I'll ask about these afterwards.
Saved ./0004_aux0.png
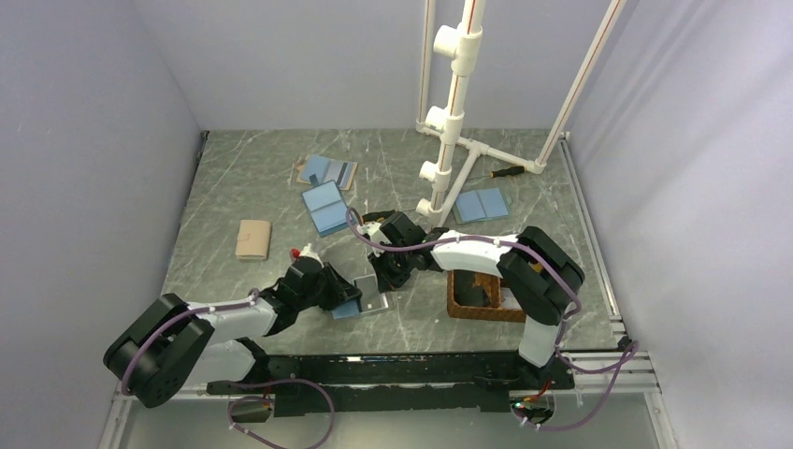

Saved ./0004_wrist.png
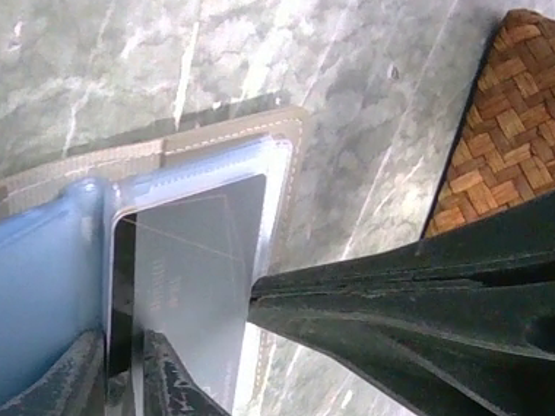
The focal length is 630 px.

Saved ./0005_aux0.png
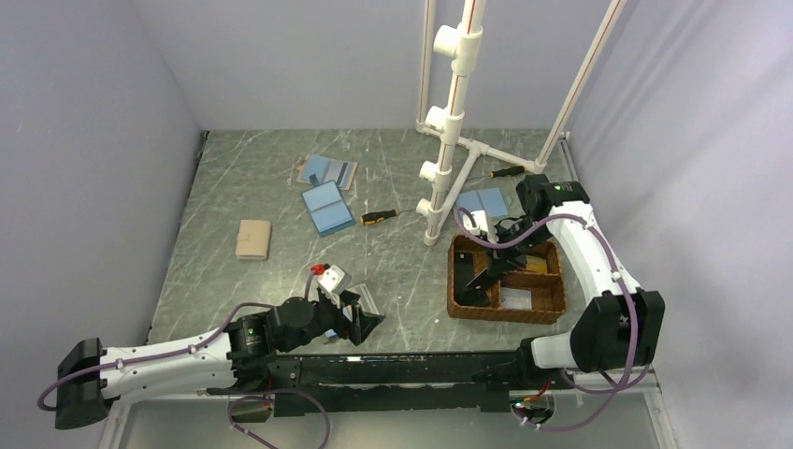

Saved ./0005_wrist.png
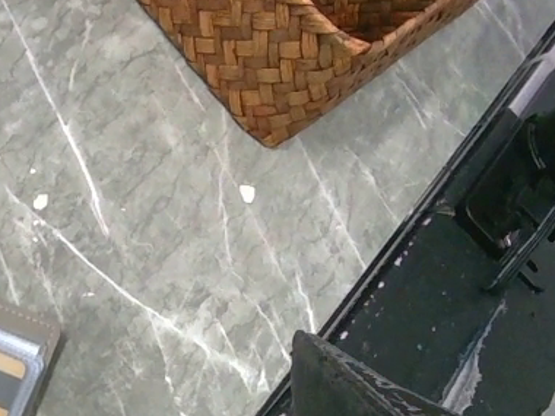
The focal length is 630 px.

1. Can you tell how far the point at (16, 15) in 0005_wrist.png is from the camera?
0.300 m.
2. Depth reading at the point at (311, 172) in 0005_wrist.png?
0.355 m.
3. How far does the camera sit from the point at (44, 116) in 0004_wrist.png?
0.118 m.
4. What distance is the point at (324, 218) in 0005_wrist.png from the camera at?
0.346 m.
